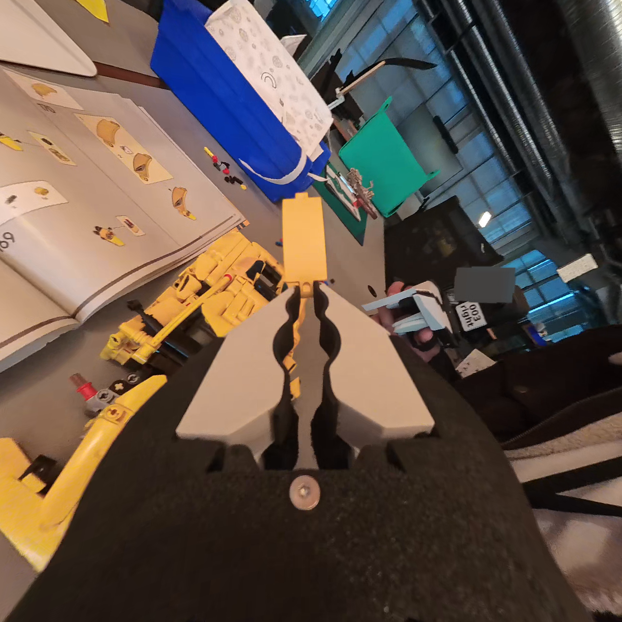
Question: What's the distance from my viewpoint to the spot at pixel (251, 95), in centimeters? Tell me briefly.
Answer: Maybe 38 cm.

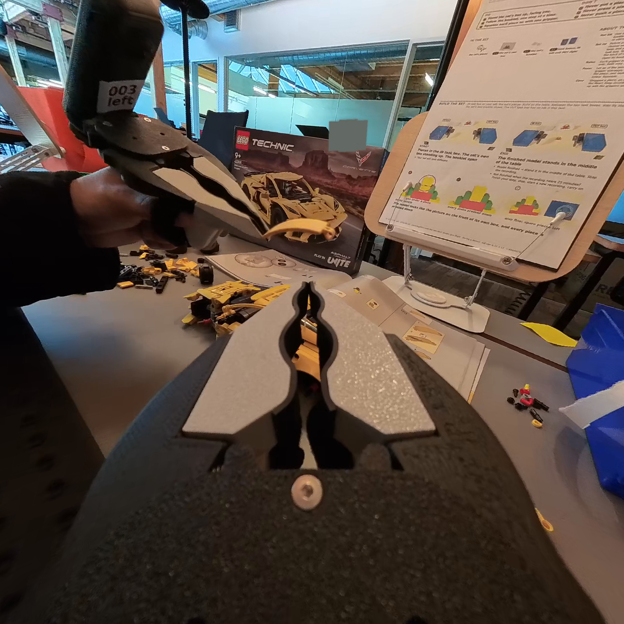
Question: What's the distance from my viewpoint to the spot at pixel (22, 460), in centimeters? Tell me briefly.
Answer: Maybe 16 cm.

